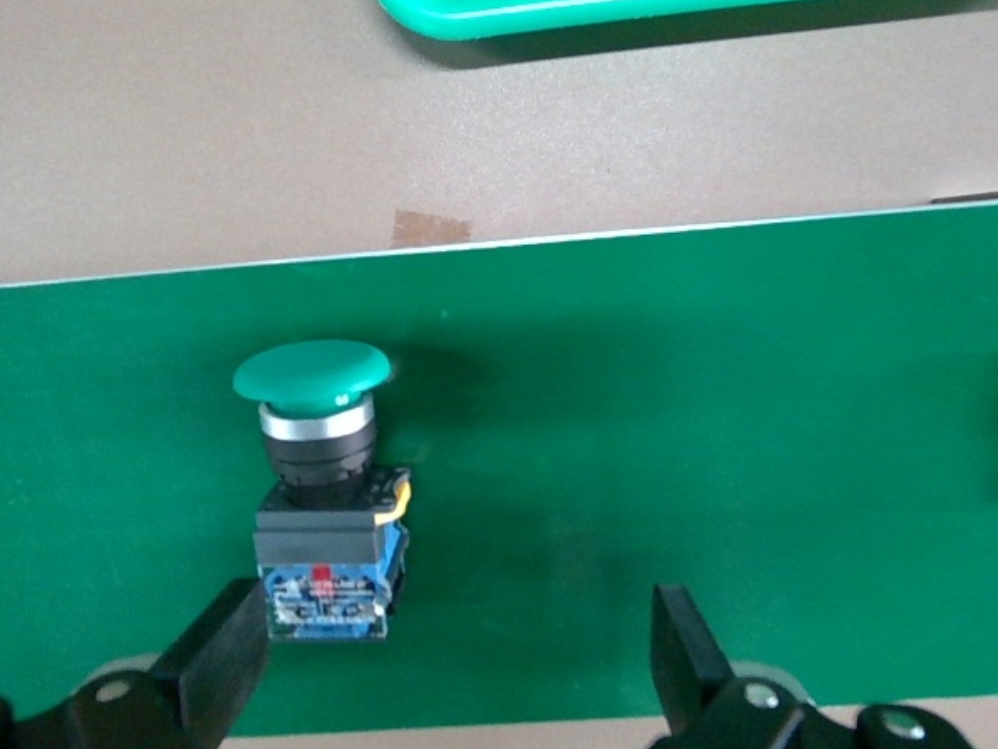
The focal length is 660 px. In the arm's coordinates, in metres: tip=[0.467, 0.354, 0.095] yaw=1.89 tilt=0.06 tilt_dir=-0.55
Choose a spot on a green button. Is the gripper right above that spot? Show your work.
Green button: pixel (321, 491)
Where the gripper would land: (475, 547)
Gap right in the picture ≈ -0.036 m
Gap up in the picture ≈ 0.028 m
Picture right, in the arm's axes = (cos(yaw), sin(yaw)) = (cos(1.89), sin(1.89)) = (-0.314, 0.949)
Picture up, in the arm's axes = (-sin(yaw), cos(yaw)) = (-0.949, -0.314)
Move = gap right × picture right + gap up × picture up = -0.036 × (-0.314, 0.949) + 0.028 × (-0.949, -0.314) = (-0.015, -0.043) m
New position = tip + move = (0.467, 0.354) + (-0.015, -0.043) = (0.452, 0.311) m
Distance to move = √((-0.015)² + (-0.043)²) = 0.046 m
Lined up (within 0.02 m)? 0.046 ≥ 0.02, so no
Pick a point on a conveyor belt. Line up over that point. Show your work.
Conveyor belt: pixel (676, 427)
Where the gripper would land: (475, 547)
Gap right in the picture ≈ 0.057 m
Gap up in the picture ≈ 0.037 m
Picture right, in the arm's axes = (cos(yaw), sin(yaw)) = (cos(1.89), sin(1.89)) = (-0.314, 0.949)
Picture up, in the arm's axes = (-sin(yaw), cos(yaw)) = (-0.949, -0.314)
Move = gap right × picture right + gap up × picture up = 0.057 × (-0.314, 0.949) + 0.037 × (-0.949, -0.314) = (-0.053, 0.042) m
New position = tip + move = (0.467, 0.354) + (-0.053, 0.042) = (0.414, 0.396) m
Distance to move = √((-0.053)² + 0.042²) = 0.068 m
Already lined up (within 0.02 m)? 0.068 ≥ 0.02, so no
